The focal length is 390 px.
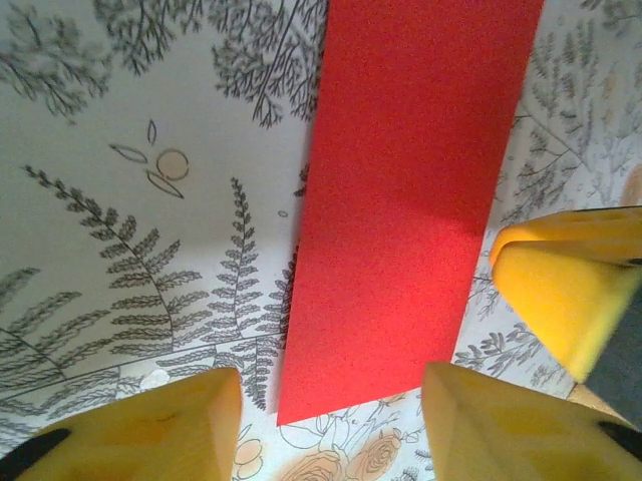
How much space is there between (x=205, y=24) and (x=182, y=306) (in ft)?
0.23

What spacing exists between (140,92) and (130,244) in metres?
0.03

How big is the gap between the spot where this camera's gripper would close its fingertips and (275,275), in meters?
0.04

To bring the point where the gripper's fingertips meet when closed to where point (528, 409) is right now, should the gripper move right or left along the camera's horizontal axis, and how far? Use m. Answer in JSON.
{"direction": "right", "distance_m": 0.035}

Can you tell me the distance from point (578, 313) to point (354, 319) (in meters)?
0.07

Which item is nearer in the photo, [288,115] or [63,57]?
[63,57]

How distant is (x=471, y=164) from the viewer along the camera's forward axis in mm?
157

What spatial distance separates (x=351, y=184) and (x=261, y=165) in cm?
3.2

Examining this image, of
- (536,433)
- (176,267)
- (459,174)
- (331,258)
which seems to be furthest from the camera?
(459,174)

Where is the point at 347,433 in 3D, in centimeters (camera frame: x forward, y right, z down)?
(16.4, 1.0, 8.1)

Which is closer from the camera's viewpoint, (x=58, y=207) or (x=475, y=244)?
(x=58, y=207)

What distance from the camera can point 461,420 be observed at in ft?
0.22

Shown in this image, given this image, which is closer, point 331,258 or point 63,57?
point 63,57

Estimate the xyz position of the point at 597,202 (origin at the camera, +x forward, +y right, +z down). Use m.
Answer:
(0.246, 0.174, -0.024)

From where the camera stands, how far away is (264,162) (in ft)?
0.35

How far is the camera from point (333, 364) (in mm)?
145

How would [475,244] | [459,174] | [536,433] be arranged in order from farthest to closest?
[475,244]
[459,174]
[536,433]

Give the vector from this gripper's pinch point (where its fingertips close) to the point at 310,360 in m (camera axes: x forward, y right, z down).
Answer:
(0.044, -0.007, 0.008)

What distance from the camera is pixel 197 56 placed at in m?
0.09

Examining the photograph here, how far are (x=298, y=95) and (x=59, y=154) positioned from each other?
5.8 cm

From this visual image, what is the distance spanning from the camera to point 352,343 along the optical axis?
14.8 cm

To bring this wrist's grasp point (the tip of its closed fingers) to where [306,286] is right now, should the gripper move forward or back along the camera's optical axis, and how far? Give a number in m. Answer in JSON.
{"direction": "forward", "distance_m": 0.033}

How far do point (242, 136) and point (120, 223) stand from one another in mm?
36

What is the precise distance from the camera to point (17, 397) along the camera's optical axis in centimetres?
8.7

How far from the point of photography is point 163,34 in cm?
8.3

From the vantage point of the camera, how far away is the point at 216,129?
0.313ft

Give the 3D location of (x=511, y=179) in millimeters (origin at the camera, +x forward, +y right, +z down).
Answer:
(180, 86, -28)
